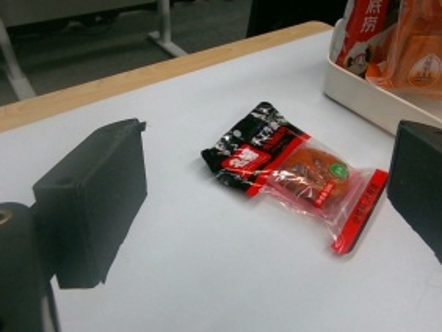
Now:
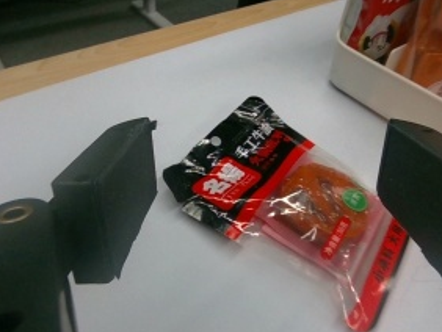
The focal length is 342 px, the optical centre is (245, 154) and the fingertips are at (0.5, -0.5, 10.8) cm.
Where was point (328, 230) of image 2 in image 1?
[319, 190]
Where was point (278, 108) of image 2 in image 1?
[282, 111]
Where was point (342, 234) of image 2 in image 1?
[329, 191]
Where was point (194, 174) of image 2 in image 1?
[222, 155]
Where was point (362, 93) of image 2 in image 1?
[349, 100]
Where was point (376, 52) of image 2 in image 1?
[358, 69]
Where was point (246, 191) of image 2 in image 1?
[260, 166]
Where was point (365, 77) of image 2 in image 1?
[351, 88]
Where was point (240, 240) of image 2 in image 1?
[257, 196]
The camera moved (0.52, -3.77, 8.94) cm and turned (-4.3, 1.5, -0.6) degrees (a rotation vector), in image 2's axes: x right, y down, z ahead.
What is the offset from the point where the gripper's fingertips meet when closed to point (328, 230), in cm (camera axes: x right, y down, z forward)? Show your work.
In image 1: (319, 190)
Lens distortion: small
Corrected for the turn = (319, 190) rotated by (4.3, -1.5, 0.6) degrees = (309, 165)
Shift in y = 165 - 230 = -65 px
Pixels from centre = 165 - 154 = 11 px
Depth = (focal length * move down - pixels from centre * move ahead) / shift = (342 * (-3.77) - 11 * 8.94) / (-65) = (-1289.34 - 98.34) / (-65) = -1387.68 / (-65) = 21.3 cm
Right of the camera = (x - centre x) * depth / focal length = (328 - 245) * 21.3 / 342 = 5.2 cm
Down from the camera = (y - centre y) * depth / focal length = (230 - 154) * 21.3 / 342 = 4.7 cm
Offset = (right, down, depth) - fingertips = (5.2, 4.7, 21.3) - (0.5, -0.5, 10.8) = (4.7, 5.2, 10.5) cm
Is that point where the fingertips would close? no
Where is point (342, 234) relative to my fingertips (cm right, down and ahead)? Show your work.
In image 1: (329, 191)
Lens distortion: small
Corrected for the turn = (329, 191) rotated by (4.3, -1.5, 0.6) degrees = (319, 166)
Shift in y = 166 - 234 = -68 px
Pixels from centre = 166 - 154 = 12 px
Depth = (focal length * move down - pixels from centre * move ahead) / shift = (342 * (-3.77) - 12 * 8.94) / (-68) = (-1289.34 - 107.28) / (-68) = -1396.62 / (-68) = 20.5 cm
Right of the camera = (x - centre x) * depth / focal length = (342 - 245) * 20.5 / 342 = 5.8 cm
Down from the camera = (y - centre y) * depth / focal length = (234 - 154) * 20.5 / 342 = 4.8 cm
Offset = (right, down, depth) - fingertips = (5.8, 4.8, 20.5) - (0.5, -0.5, 10.8) = (5.3, 5.3, 9.7) cm
Is that point where the fingertips would close? no
